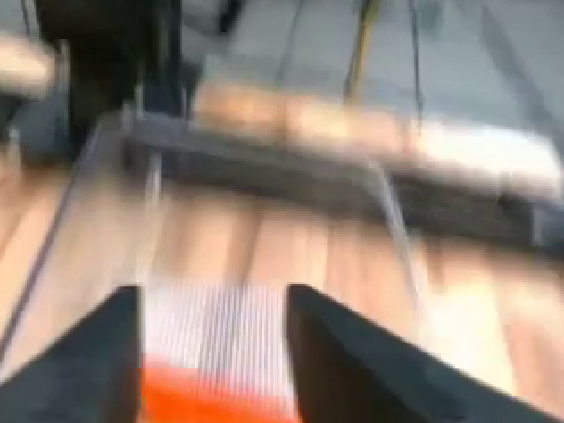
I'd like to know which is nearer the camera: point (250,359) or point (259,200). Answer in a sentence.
I'd say point (250,359).

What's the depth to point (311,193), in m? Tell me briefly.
Close to 0.467m.

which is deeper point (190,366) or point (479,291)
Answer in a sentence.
Point (479,291) sits farther back.

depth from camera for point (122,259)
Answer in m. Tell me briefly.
About 0.372m.

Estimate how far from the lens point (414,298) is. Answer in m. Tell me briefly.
Somewhere near 0.419m.

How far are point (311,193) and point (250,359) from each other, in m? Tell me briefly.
0.166m or so.

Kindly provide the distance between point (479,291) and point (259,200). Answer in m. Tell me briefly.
About 0.168m.

